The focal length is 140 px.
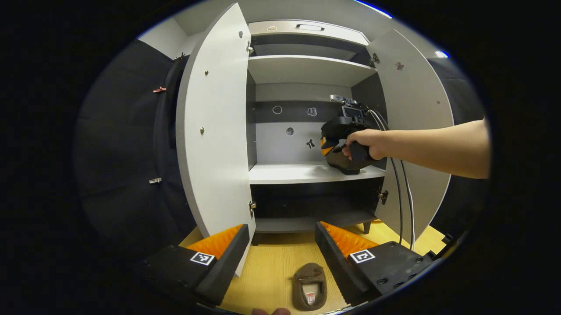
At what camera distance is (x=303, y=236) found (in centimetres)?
51.3

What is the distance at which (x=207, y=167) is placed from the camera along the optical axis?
17.4 centimetres

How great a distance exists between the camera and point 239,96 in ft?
1.009

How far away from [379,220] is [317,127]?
0.628 meters

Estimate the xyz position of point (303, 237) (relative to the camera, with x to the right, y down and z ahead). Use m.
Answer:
(0.101, 0.378, 0.507)

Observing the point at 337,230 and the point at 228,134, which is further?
the point at 228,134

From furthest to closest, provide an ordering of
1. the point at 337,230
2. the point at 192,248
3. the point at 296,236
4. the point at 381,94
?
1. the point at 296,236
2. the point at 381,94
3. the point at 337,230
4. the point at 192,248

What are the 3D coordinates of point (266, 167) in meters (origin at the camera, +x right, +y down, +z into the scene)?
(-0.054, 0.038, 0.554)

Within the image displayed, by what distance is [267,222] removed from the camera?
465mm

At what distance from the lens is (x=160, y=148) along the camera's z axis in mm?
693

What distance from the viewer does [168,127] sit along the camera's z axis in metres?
0.723

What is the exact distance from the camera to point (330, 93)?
603mm

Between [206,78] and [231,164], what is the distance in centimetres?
18.5

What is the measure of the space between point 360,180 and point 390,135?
44.2cm

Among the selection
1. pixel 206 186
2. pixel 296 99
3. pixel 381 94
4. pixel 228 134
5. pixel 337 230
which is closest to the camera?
pixel 337 230

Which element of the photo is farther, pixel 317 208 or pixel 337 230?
pixel 317 208

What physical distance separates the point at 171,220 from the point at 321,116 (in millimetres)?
1249

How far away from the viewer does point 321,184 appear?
0.660 metres

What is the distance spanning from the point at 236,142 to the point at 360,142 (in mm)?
269

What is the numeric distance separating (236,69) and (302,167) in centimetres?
43.3

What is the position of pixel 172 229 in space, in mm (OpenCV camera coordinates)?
(-797, 588, 682)

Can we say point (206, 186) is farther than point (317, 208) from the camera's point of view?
No

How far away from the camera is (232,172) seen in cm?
27.6
